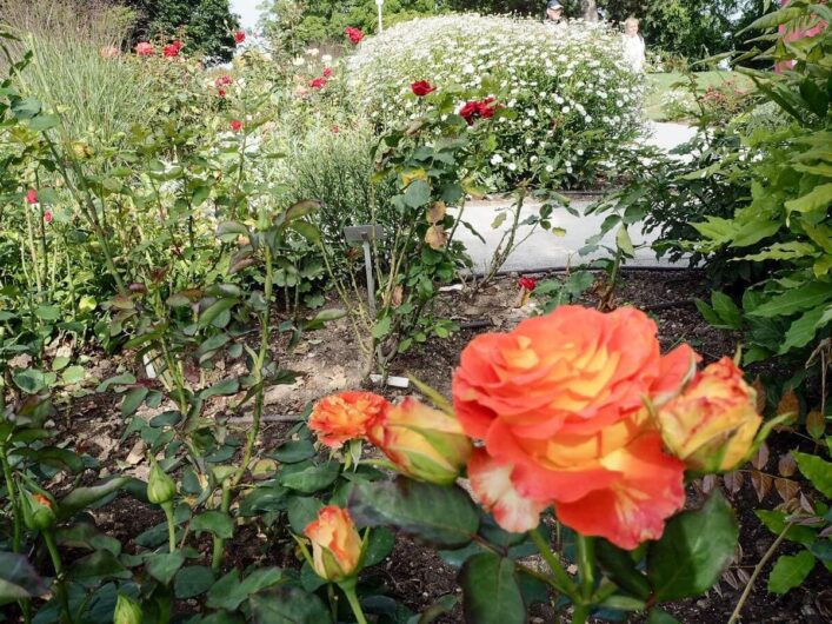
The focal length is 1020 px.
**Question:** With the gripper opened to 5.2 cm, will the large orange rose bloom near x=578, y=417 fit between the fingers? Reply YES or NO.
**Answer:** NO

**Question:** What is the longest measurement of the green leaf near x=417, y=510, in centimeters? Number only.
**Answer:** 5.5

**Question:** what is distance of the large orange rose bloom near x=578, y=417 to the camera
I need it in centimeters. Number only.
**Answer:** 38.5

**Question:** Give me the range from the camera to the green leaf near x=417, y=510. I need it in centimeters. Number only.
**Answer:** 42.5

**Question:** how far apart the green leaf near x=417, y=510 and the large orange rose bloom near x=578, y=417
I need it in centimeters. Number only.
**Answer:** 8.5

